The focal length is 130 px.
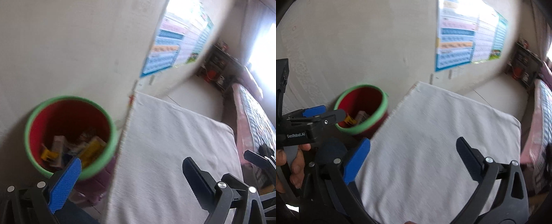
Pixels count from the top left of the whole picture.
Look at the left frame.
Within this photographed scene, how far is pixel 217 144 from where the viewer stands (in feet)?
1.395

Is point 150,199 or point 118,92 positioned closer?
point 150,199

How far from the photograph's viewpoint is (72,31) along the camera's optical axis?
0.741ft

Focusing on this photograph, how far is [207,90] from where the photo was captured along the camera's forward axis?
1.831m

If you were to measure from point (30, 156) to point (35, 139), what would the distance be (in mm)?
83

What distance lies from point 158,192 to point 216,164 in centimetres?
25.1

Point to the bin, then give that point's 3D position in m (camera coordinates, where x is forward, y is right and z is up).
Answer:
[70,137], at (0.416, -0.252, -0.091)

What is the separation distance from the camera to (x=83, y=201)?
479 mm

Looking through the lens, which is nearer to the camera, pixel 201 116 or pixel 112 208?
pixel 112 208

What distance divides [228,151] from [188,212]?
332 millimetres

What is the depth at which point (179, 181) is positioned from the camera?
0.282 meters

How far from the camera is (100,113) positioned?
0.337 m

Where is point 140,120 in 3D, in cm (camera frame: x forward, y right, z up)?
(38.3, 0.9, -2.5)

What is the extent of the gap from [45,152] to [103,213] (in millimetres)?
223

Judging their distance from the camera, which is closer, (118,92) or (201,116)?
(201,116)

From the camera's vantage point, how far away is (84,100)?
0.341 m

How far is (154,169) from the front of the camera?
0.289 meters

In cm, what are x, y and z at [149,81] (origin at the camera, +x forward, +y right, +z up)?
(78.6, 7.5, 19.3)
